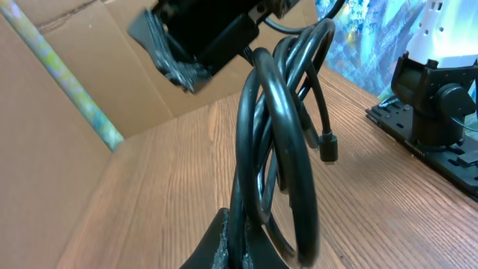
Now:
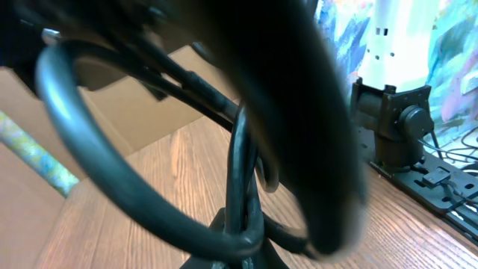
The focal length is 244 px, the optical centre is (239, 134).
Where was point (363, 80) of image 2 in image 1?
[409, 54]
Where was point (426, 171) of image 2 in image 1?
[462, 152]
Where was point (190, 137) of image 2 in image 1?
[227, 109]
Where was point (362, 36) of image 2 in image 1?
[413, 23]
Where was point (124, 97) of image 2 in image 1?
hidden
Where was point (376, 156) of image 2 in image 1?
[412, 135]
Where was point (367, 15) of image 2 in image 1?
[421, 1]
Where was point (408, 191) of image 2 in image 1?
[440, 170]
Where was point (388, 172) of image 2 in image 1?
[422, 151]
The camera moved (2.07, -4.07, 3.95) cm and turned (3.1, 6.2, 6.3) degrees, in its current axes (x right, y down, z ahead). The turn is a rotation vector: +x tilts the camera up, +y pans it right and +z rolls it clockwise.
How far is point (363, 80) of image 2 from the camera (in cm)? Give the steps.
Match in image 1: (409, 54)
Lens distortion: small
Corrected for the turn = (409, 54) rotated by (-3.1, -6.2, -6.3) degrees = (362, 58)
Parallax in y = 58 - 80 = -22 px
Pixels from centre = 58 - 134 = -76 px
Depth = (focal length × move down - pixels from centre × move ahead) / parallax = (244 × (-4.07) - (-76) × 3.95) / (-22) = (-993.08 - (-300.2)) / (-22) = -692.88 / (-22) = 31.5 cm
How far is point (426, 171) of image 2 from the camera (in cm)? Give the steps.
Match in image 1: (462, 152)
Lens distortion: small
Corrected for the turn = (462, 152) rotated by (-3.1, -6.2, -6.3) degrees = (420, 142)
Parallax in y = 142 - 171 = -29 px
Pixels from centre = 142 - 134 = 8 px
Depth = (focal length × move down - pixels from centre × move ahead) / parallax = (244 × (-4.07) - 8 × 3.95) / (-29) = (-993.08 - 31.6) / (-29) = -1024.68 / (-29) = 35.3 cm
